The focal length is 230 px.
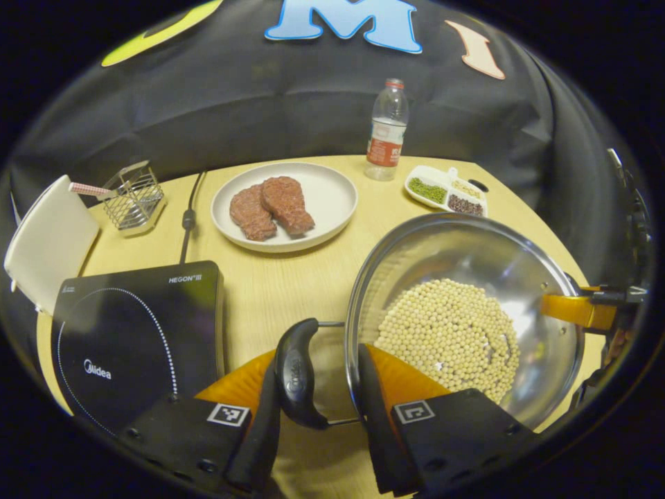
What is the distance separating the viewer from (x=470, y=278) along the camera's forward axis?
227 millimetres

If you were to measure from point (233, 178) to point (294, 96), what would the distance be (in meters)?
0.231

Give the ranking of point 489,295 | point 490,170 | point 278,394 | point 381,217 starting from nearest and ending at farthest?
point 278,394 → point 489,295 → point 381,217 → point 490,170

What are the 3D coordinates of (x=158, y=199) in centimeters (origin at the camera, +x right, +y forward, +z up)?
(-31.2, 29.8, 10.4)

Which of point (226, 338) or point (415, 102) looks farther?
point (415, 102)

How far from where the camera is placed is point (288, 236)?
0.278m

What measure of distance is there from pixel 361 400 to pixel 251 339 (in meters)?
0.136

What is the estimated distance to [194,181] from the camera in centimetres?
37.7

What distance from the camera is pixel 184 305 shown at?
14.6cm

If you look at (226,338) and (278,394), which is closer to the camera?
(278,394)

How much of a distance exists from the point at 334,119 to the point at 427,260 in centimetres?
38.5

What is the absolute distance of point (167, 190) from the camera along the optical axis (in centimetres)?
35.4

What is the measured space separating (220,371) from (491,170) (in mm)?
874

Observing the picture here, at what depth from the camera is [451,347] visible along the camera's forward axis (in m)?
0.177

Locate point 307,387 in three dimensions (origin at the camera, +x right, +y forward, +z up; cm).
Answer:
(-1.2, 9.9, -8.5)

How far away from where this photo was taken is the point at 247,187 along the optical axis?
1.115ft

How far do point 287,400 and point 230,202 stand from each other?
31.2 cm

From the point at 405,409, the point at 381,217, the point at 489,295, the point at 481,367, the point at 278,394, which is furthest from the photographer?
the point at 381,217

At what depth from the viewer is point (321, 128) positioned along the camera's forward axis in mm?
411

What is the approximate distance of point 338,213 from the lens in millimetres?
308

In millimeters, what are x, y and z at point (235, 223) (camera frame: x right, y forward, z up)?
(-135, 285, 42)

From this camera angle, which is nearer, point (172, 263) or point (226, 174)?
point (172, 263)

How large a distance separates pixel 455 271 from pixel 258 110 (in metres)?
0.460
